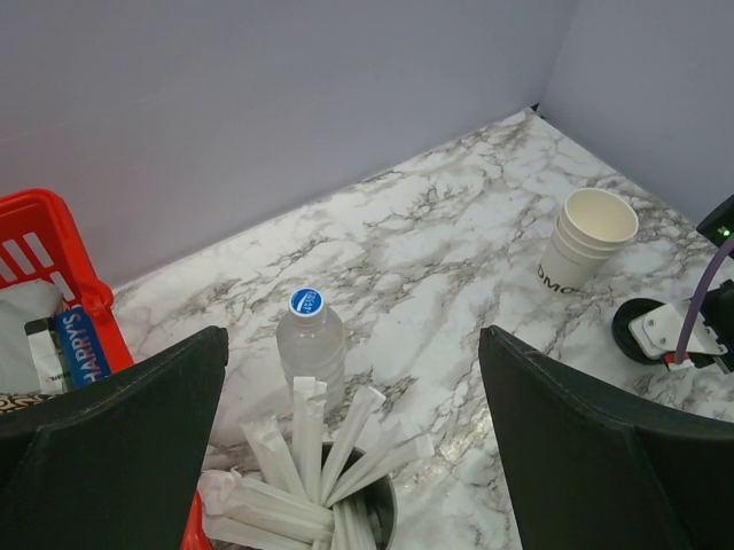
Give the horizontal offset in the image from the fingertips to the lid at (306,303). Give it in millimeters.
Left by 45 mm.

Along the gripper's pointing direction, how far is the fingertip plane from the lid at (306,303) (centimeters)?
14.1 cm.

